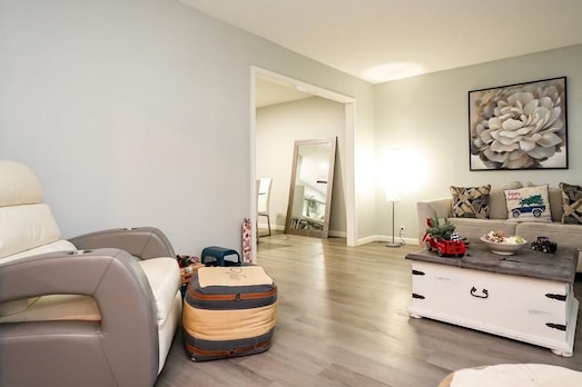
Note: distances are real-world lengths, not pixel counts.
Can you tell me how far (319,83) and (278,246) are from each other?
7.72 ft

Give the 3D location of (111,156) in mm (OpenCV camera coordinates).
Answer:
(-1294, -273, 2539)

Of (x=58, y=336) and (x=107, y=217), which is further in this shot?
(x=107, y=217)

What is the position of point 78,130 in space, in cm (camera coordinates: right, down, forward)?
(-144, -43, 238)

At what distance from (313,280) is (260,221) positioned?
3759 millimetres

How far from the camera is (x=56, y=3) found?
7.43 ft

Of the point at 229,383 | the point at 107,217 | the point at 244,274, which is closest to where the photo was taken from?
the point at 229,383

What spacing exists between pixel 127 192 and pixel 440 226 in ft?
7.59

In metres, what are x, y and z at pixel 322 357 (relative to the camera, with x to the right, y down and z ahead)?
(0.17, 0.88, 1.90)

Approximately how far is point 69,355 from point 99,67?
6.31 ft

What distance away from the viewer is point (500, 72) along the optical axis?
4333 millimetres

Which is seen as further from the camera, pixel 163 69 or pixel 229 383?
pixel 163 69

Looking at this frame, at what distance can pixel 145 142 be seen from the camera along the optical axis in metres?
2.71

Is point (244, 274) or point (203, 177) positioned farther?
point (203, 177)

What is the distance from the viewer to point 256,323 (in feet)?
6.23

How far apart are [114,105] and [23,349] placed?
173 centimetres

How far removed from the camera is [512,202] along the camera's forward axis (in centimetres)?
385

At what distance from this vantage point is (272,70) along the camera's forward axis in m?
3.79

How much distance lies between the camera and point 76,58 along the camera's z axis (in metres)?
2.35

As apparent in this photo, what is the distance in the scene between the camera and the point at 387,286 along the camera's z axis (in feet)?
10.3

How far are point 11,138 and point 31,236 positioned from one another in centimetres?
77

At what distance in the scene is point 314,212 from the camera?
6007 millimetres

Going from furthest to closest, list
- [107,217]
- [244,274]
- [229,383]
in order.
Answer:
1. [107,217]
2. [244,274]
3. [229,383]
